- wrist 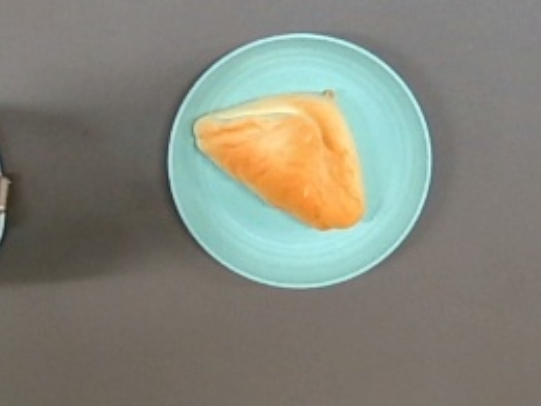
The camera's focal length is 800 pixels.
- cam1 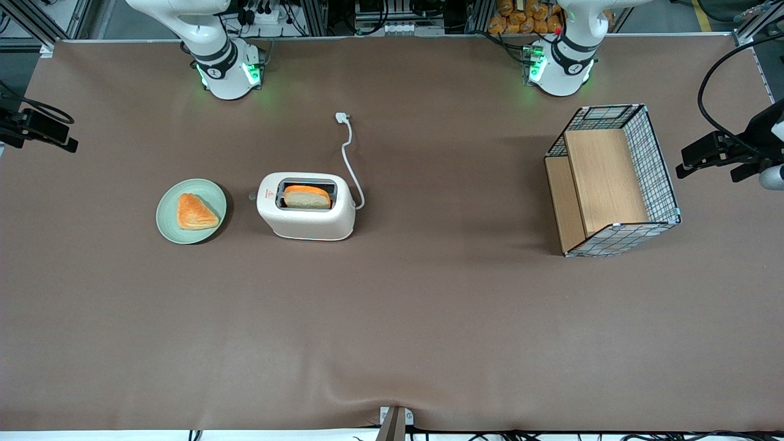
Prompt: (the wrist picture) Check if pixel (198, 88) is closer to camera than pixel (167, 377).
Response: yep

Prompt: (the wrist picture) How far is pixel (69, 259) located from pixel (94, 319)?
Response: 56 millimetres

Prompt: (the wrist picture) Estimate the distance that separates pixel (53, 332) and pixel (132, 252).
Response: 99 millimetres

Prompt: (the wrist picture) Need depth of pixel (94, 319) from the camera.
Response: 679 millimetres

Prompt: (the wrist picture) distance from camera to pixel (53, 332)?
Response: 683 millimetres

